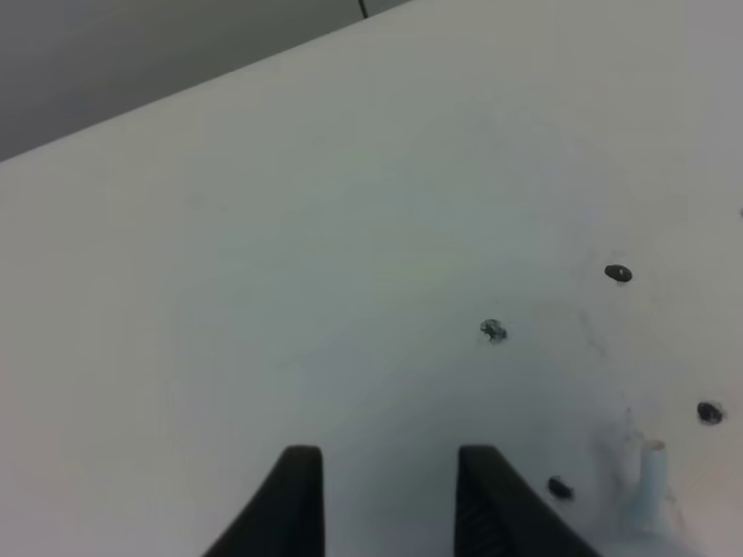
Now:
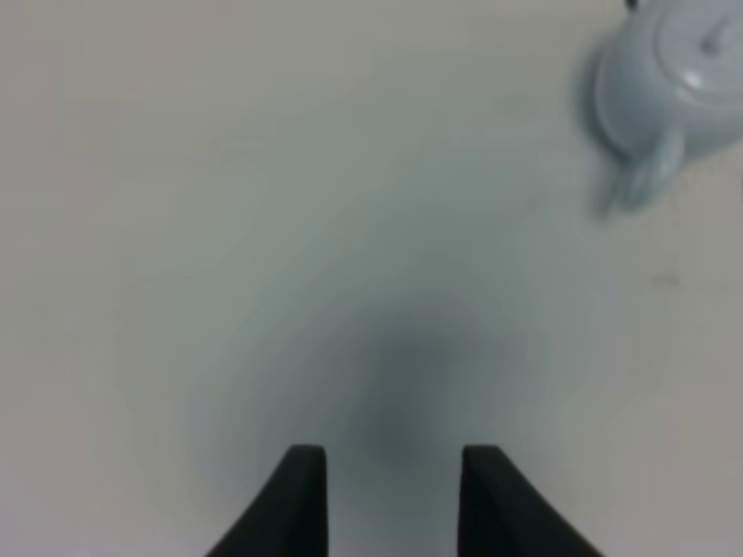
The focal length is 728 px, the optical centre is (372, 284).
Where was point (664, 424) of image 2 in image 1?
out of view
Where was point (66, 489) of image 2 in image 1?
out of view
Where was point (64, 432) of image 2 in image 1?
out of view
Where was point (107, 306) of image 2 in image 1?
out of view
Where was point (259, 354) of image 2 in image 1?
out of view
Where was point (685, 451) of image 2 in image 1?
out of view
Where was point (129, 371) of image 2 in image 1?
out of view
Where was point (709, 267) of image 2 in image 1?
out of view
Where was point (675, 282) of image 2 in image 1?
out of view
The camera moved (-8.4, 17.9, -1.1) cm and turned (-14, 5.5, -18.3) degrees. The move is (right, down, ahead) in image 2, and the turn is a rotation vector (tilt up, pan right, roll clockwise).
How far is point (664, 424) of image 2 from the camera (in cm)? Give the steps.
Match in image 1: out of view, so can't triangulate
Estimated depth ≈ 31.1 cm
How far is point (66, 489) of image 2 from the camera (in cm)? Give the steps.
Match in image 1: out of view, so can't triangulate
Estimated depth ≈ 31.2 cm
